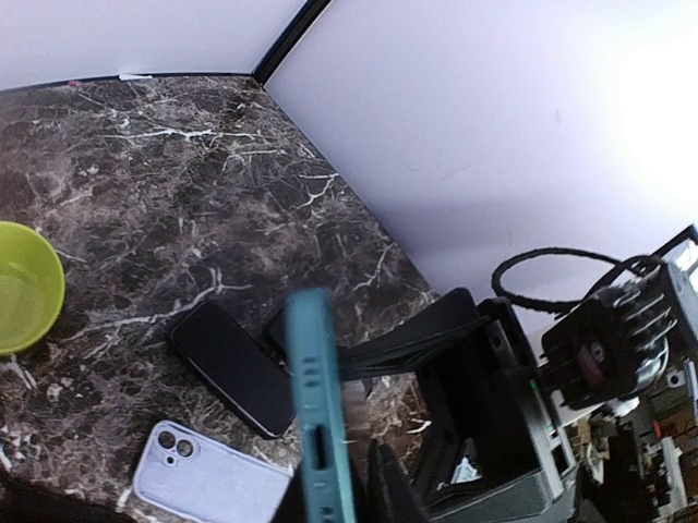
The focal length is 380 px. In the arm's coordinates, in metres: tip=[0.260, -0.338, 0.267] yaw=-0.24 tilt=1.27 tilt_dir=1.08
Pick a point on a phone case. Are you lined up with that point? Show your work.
Phone case: pixel (204, 482)
Going straight down, the gripper lands at: (151, 498)
Error right in the picture ≈ 0.044 m
Error up in the picture ≈ 0.027 m
Picture right, in the arm's axes = (cos(yaw), sin(yaw)) = (cos(-0.24), sin(-0.24)) = (0.971, -0.238)
Picture up, in the arm's axes = (-sin(yaw), cos(yaw)) = (0.238, 0.971)
Move = error right × picture right + error up × picture up = 0.044 × (0.971, -0.238) + 0.027 × (0.238, 0.971) = (0.049, 0.016) m
Target = tip + move = (0.260, -0.338) + (0.049, 0.016) = (0.309, -0.322) m
Distance to move = √(0.049² + 0.016²) = 0.052 m
Lined up (within 0.02 m)? 0.052 ≥ 0.02, so no
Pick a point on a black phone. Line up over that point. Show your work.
Black phone: pixel (248, 380)
Going straight down, the gripper lands at: (151, 498)
Error right in the picture ≈ 0.068 m
Error up in the picture ≈ 0.134 m
Picture right, in the arm's axes = (cos(yaw), sin(yaw)) = (cos(-0.24), sin(-0.24)) = (0.971, -0.238)
Picture up, in the arm's axes = (-sin(yaw), cos(yaw)) = (0.238, 0.971)
Move = error right × picture right + error up × picture up = 0.068 × (0.971, -0.238) + 0.134 × (0.238, 0.971) = (0.098, 0.114) m
Target = tip + move = (0.260, -0.338) + (0.098, 0.114) = (0.358, -0.224) m
Distance to move = √(0.098² + 0.114²) = 0.150 m
Lined up already (within 0.02 m)? 0.150 ≥ 0.02, so no
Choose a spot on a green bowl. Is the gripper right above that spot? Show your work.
Green bowl: pixel (33, 278)
Going straight down, the gripper lands at: (151, 498)
Error right in the picture ≈ -0.159 m
Error up in the picture ≈ 0.137 m
Picture right, in the arm's axes = (cos(yaw), sin(yaw)) = (cos(-0.24), sin(-0.24)) = (0.971, -0.238)
Picture up, in the arm's axes = (-sin(yaw), cos(yaw)) = (0.238, 0.971)
Move = error right × picture right + error up × picture up = -0.159 × (0.971, -0.238) + 0.137 × (0.238, 0.971) = (-0.122, 0.171) m
Target = tip + move = (0.260, -0.338) + (-0.122, 0.171) = (0.138, -0.167) m
Distance to move = √((-0.122)² + 0.171²) = 0.210 m
Lined up (within 0.02 m)? 0.210 ≥ 0.02, so no
